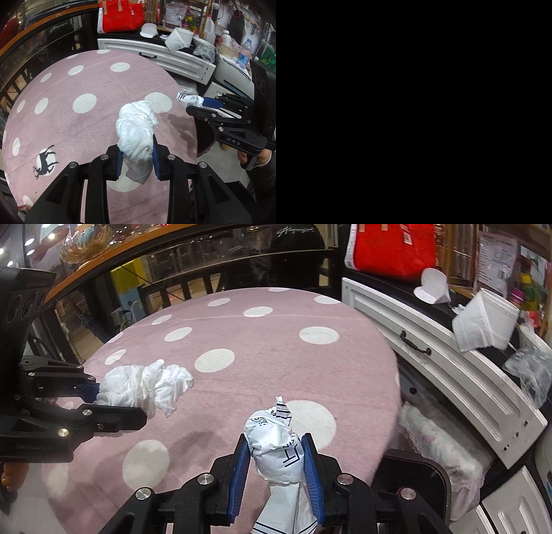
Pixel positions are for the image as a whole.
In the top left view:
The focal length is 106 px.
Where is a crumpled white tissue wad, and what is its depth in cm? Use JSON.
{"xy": [136, 131], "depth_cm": 9.6}
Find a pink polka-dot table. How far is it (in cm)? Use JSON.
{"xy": [77, 120], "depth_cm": 22.0}
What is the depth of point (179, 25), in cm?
47.9
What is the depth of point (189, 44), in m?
0.428
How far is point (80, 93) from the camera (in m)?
0.270
